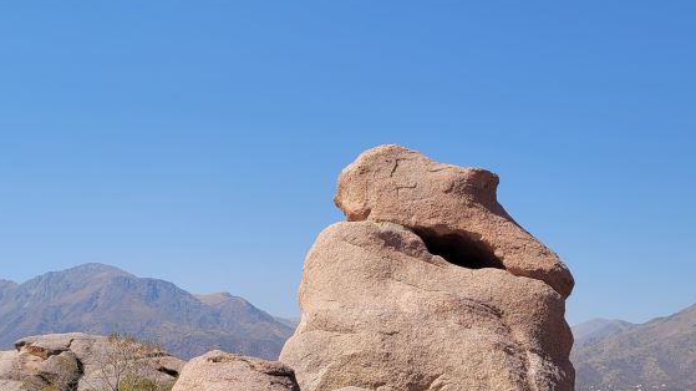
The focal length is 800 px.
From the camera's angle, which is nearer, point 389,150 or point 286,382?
point 286,382

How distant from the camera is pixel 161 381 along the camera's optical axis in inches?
782

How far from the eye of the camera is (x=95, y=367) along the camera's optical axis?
2401 cm

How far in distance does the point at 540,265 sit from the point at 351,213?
3.40 metres

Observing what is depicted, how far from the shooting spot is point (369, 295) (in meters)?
12.6

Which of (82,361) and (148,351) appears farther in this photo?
(82,361)

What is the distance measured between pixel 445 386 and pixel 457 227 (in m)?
3.76

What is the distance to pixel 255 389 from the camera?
8.94 metres

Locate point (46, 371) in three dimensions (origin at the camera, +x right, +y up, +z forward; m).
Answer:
(-9.07, -5.34, 23.34)

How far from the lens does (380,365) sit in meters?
11.4

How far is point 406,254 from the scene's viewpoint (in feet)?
44.7

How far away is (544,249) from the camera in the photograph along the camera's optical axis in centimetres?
1448

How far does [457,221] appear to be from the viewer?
14.4 metres

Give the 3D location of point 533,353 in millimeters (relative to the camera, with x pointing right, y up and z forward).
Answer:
(2776, -2388, 12540)

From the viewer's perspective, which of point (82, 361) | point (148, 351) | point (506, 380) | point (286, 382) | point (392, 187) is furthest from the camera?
point (82, 361)

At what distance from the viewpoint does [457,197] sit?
570 inches

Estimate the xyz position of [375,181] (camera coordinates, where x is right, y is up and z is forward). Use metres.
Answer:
(0.48, 0.25, 14.70)

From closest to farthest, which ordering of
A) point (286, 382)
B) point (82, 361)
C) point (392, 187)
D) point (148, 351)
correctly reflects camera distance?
point (286, 382), point (392, 187), point (148, 351), point (82, 361)

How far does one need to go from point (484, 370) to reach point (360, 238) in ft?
10.6

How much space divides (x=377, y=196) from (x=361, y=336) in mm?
3553

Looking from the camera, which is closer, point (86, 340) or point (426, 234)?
point (426, 234)

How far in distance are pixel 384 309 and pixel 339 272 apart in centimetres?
131

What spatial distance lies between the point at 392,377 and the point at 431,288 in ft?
6.85
